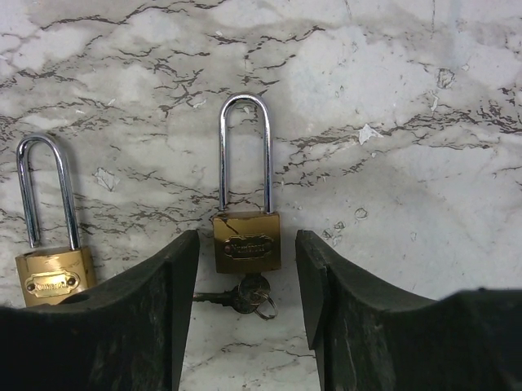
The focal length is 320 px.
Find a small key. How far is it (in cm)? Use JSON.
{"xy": [229, 299], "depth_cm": 15.7}
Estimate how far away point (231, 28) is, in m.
0.14
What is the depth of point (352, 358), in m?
0.06
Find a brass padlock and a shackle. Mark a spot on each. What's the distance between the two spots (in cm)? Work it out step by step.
Brass padlock: at (247, 236), depth ≈ 14.2 cm
Shackle: at (33, 138), depth ≈ 14.1 cm
Offset in the image plane ≈ 10.4 cm
Depth offset = 14.2 - 14.1 = 0.1 cm
Straight-line distance = √(offset in the image plane² + depth offset²) = √(10.4² + 0.1²) = 10.4 cm
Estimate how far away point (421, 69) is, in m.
0.14
